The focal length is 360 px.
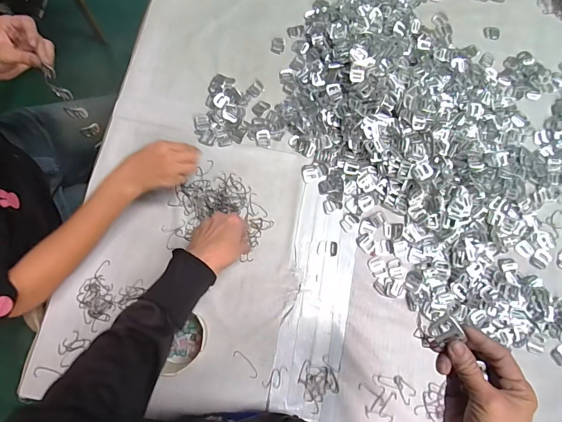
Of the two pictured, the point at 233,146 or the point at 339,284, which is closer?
the point at 339,284

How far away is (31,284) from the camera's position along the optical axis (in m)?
0.495

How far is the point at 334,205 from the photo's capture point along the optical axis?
63.9 cm

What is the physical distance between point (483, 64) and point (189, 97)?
616mm

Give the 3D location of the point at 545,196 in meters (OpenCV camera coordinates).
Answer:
(0.489, -0.026, 0.662)

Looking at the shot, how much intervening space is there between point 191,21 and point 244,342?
639mm

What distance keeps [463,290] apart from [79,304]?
62.6cm

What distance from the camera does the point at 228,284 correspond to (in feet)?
1.930

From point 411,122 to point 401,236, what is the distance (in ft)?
0.670

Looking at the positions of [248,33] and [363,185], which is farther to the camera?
[248,33]

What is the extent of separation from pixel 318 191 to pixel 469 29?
0.522m

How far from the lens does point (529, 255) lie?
0.629m

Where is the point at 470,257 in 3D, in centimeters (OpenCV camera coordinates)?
(31.9, 7.8, 60.0)

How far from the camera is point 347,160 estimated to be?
658 millimetres

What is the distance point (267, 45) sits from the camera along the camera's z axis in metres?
0.744

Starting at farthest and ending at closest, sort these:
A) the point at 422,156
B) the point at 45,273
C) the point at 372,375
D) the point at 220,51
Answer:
the point at 220,51, the point at 422,156, the point at 372,375, the point at 45,273

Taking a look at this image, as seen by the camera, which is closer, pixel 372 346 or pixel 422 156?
pixel 372 346

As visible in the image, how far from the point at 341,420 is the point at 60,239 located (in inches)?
19.33

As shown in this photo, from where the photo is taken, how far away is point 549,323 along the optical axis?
23.33 inches

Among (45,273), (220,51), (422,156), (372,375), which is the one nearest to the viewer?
(45,273)

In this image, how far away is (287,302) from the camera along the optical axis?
587mm

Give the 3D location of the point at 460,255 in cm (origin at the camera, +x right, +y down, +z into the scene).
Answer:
(30.4, 7.5, 60.4)

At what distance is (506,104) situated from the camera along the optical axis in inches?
28.42
